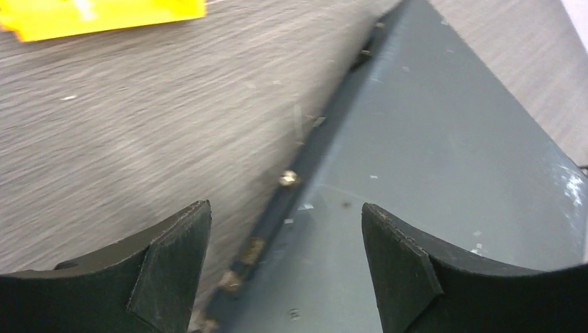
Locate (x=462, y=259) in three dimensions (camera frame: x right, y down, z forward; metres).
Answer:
(0.042, 0.023, 0.077)

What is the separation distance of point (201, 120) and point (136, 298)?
0.14 metres

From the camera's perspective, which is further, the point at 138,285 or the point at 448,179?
the point at 448,179

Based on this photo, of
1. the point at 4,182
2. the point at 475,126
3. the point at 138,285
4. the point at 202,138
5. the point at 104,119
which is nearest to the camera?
the point at 138,285

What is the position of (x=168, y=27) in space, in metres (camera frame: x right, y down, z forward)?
(-0.083, -0.091, 0.203)

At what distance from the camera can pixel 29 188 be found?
0.504ft

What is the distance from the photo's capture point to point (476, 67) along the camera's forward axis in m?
0.28

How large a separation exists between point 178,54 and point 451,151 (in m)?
0.21

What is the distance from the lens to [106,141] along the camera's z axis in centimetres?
17.4

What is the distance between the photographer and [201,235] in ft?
0.43

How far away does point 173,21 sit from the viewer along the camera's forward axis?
0.612 ft

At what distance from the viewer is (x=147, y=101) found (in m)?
0.19

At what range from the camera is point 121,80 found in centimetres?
18.4

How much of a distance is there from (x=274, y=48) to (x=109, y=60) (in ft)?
0.37

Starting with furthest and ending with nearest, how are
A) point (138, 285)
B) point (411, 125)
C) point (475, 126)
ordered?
point (475, 126) > point (411, 125) > point (138, 285)

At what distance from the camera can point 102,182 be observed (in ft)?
0.55

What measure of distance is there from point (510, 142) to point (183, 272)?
0.965 feet

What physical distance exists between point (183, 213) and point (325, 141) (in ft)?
0.34

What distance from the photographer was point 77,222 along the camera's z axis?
16.0cm

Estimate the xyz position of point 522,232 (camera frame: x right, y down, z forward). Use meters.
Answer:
(0.192, 0.056, 0.260)

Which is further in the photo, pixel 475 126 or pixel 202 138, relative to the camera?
pixel 475 126

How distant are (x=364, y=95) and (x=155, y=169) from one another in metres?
0.14

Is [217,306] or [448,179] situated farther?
[448,179]
